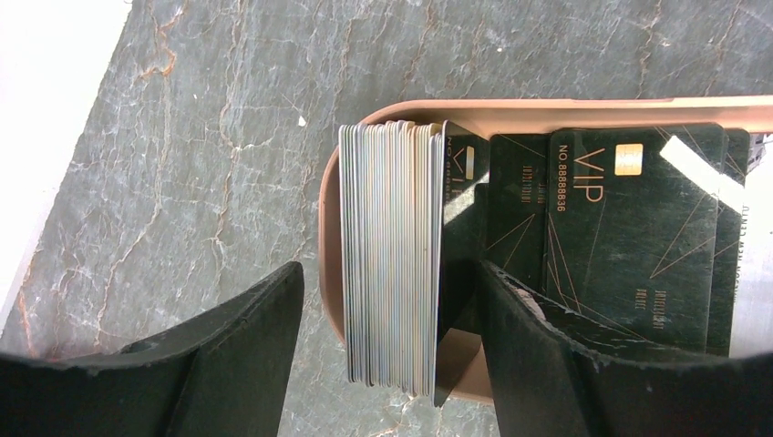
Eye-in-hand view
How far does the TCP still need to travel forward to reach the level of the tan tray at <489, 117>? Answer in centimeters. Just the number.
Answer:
3
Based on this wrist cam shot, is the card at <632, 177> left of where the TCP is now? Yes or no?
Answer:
no
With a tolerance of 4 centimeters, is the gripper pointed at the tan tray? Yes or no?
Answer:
no
